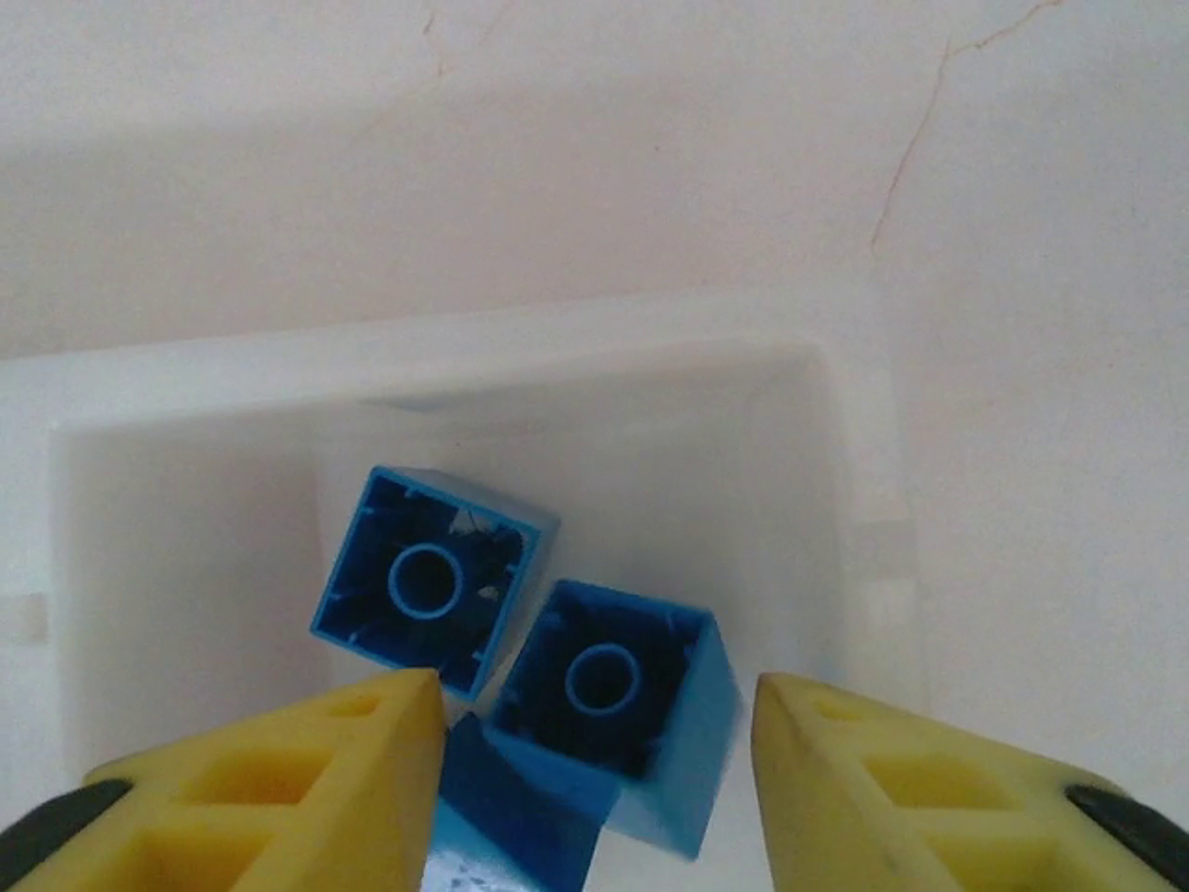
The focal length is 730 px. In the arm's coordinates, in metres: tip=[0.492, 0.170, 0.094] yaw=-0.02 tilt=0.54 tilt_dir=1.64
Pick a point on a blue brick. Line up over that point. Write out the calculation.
Blue brick: at (502, 835)
Where the gripper would land: (617, 615)
Gap right in the image ~ -0.015 m
Gap up in the image ~ -0.025 m
Image right, in the arm's axes = (cos(yaw), sin(yaw)) = (cos(-0.02), sin(-0.02)) = (1.000, -0.020)
Image up, in the arm's axes = (-sin(yaw), cos(yaw)) = (0.020, 1.000)
Move = gap right * image right + gap up * image up = -0.015 * (1.000, -0.020) + (-0.025) * (0.020, 1.000) = (-0.015, -0.025) m
New position = tip + move = (0.492, 0.170) + (-0.015, -0.025) = (0.477, 0.145) m
Distance to move = sqrt((-0.015)**2 + (-0.025)**2) = 0.029 m
Lined up before moving (within 0.02 m)? 0.029 >= 0.02, so no
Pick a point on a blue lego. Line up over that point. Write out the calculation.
Blue lego: at (439, 556)
Where the gripper would land: (617, 615)
Gap right in the image ~ -0.031 m
Gap up in the image ~ 0.016 m
Image right, in the arm's axes = (cos(yaw), sin(yaw)) = (cos(-0.02), sin(-0.02)) = (1.000, -0.020)
Image up, in the arm's axes = (-sin(yaw), cos(yaw)) = (0.020, 1.000)
Move = gap right * image right + gap up * image up = -0.031 * (1.000, -0.020) + 0.016 * (0.020, 1.000) = (-0.031, 0.017) m
New position = tip + move = (0.492, 0.170) + (-0.031, 0.017) = (0.461, 0.187) m
Distance to move = sqrt((-0.031)**2 + 0.017**2) = 0.035 m
Lined up before moving (within 0.02 m)? 0.035 >= 0.02, so no
